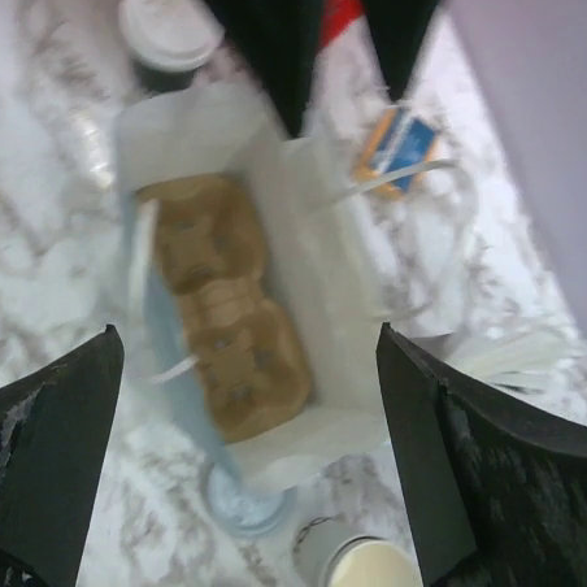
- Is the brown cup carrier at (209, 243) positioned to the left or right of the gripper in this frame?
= left
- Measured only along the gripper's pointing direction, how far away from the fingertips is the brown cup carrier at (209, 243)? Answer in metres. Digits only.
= 0.239
